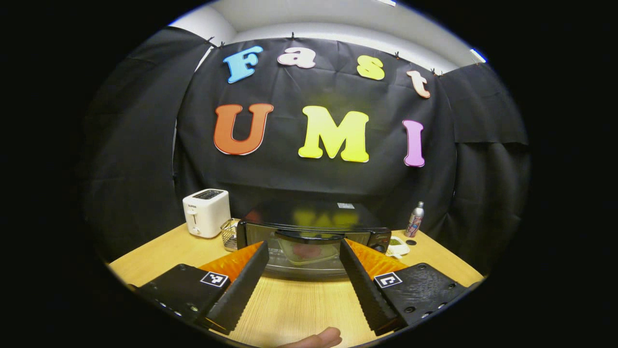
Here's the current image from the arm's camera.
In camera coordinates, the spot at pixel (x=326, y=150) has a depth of 67.6 cm.
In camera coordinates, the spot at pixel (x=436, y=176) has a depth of 66.8 cm.
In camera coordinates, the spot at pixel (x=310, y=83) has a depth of 64.8 cm.
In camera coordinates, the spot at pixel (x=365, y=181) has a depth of 66.9 cm.
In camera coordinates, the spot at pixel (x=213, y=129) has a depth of 63.0 cm.
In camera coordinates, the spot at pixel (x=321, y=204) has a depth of 44.6 cm.
